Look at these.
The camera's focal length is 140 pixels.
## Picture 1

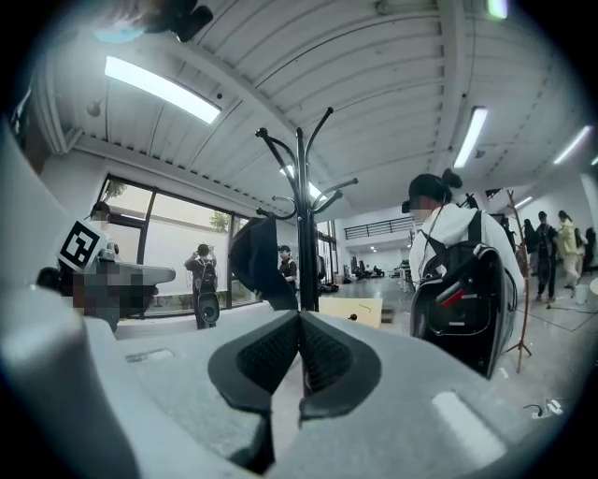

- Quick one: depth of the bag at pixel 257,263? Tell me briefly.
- Around 0.3 m.
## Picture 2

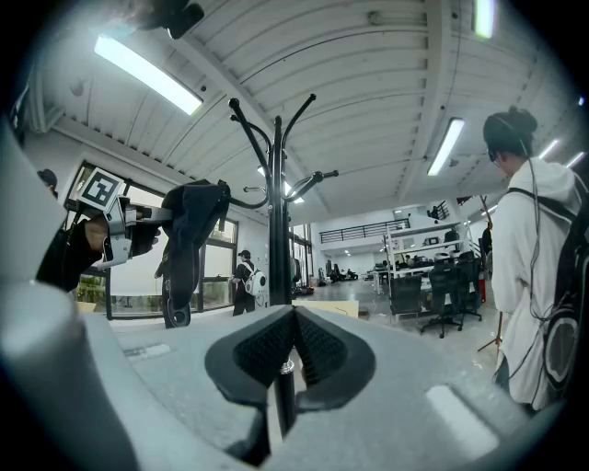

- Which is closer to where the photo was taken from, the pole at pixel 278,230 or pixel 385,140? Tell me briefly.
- Should be the pole at pixel 278,230.
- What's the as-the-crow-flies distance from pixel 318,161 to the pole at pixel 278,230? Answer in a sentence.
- They're about 2.2 m apart.
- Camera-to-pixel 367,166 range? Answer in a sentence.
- The depth is 2.2 m.
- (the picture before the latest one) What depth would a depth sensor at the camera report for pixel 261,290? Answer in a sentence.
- The depth is 0.3 m.
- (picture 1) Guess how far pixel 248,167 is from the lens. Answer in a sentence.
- Its depth is about 2.1 m.
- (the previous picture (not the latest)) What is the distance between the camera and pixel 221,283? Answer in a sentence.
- It's roughly 2.7 m from the lens.
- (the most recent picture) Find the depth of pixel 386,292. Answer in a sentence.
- I'd say 3.8 m.
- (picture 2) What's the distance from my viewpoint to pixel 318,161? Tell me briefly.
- About 2.1 m from the camera.
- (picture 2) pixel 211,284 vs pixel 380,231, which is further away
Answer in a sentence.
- I think pixel 380,231.
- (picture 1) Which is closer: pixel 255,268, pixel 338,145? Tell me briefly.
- Pixel 255,268, it seems.
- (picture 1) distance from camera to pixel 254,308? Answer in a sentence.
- It's roughly 3.0 m from the lens.
